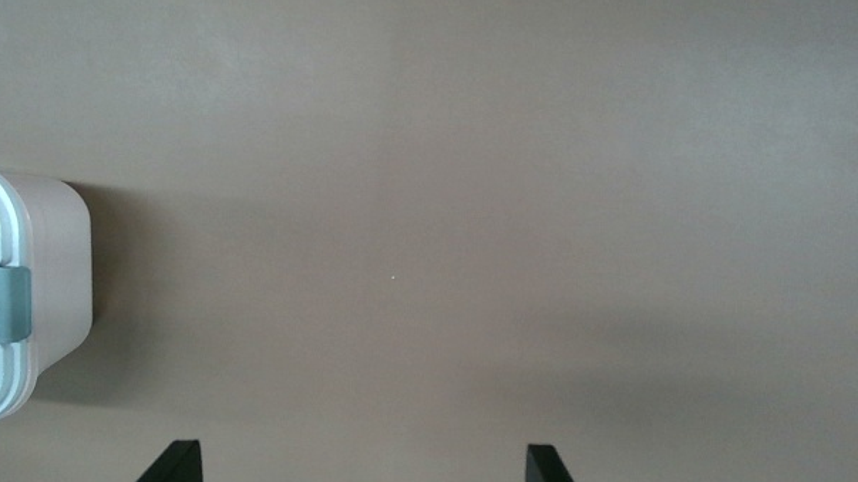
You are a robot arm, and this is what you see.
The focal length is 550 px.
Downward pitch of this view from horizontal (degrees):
81°
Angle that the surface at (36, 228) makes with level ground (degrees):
79°
